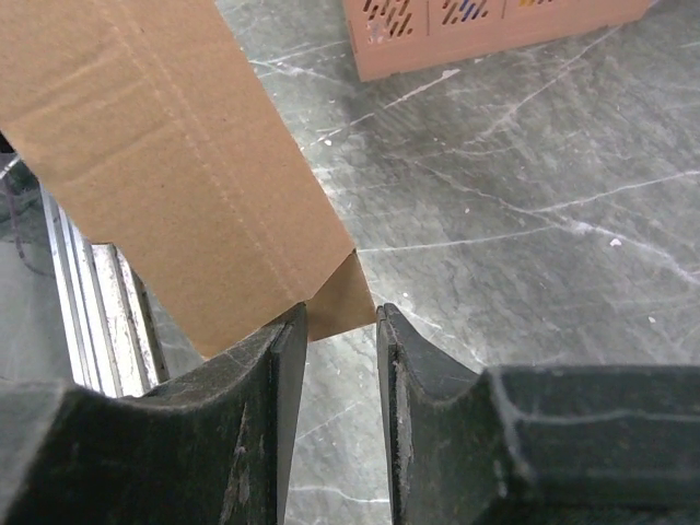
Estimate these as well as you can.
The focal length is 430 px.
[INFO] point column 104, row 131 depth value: 11.8 cm
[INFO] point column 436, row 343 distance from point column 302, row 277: 28.8 cm
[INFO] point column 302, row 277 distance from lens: 13.7 cm
